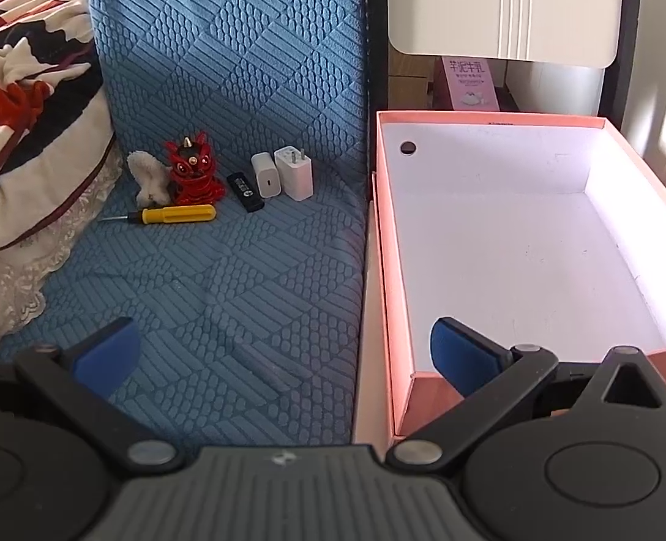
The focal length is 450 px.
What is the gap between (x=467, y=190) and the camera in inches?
21.71

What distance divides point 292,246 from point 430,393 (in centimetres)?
27.8

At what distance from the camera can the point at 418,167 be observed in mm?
529

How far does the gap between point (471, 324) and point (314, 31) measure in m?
0.354

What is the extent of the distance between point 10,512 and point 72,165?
550 millimetres

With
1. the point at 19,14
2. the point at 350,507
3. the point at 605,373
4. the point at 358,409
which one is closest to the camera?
the point at 350,507

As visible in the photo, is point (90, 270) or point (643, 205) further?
point (90, 270)

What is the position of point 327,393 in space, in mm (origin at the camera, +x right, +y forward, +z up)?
(-3, 361, -102)

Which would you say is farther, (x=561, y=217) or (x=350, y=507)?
(x=561, y=217)

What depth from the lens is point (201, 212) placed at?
52.6 centimetres

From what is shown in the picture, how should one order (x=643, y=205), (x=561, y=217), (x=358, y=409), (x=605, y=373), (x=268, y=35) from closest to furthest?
(x=605, y=373)
(x=358, y=409)
(x=643, y=205)
(x=268, y=35)
(x=561, y=217)

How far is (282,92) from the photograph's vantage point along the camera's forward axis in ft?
1.677

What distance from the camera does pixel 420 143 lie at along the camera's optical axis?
0.505 m

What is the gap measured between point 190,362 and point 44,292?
0.706ft

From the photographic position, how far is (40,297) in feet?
1.406

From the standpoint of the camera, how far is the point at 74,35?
0.537 metres

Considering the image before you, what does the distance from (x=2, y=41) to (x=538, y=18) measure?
0.727m

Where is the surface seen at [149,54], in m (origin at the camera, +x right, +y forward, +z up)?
(-0.230, 0.485, 0.270)

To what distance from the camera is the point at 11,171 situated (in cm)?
39.1

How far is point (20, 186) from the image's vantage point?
402 millimetres

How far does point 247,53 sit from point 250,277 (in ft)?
0.870

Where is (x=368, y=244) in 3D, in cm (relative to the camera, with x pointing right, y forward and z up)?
(4.0, 50.2, 2.9)
